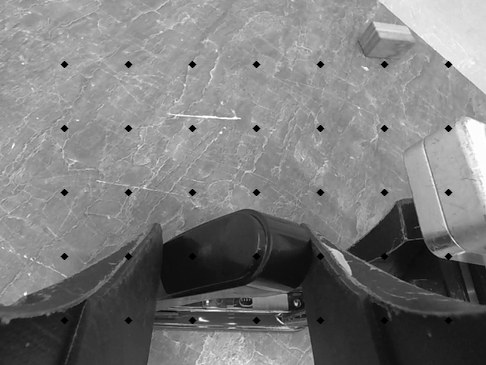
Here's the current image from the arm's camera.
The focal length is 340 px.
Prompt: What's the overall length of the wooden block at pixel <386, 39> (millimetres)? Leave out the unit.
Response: 69

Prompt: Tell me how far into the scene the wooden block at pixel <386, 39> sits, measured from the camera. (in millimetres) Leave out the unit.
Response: 413

